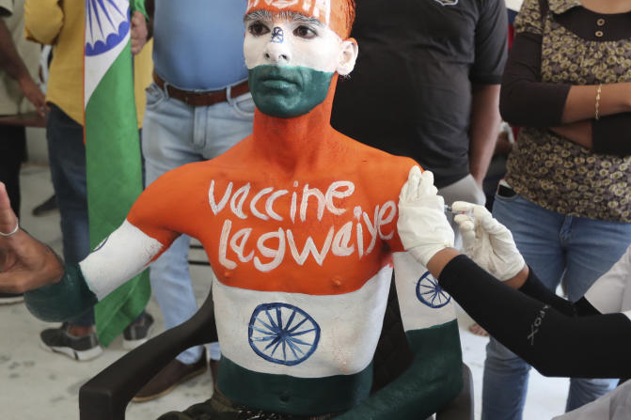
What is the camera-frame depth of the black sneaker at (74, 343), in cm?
240.4
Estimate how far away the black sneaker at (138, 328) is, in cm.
250.4
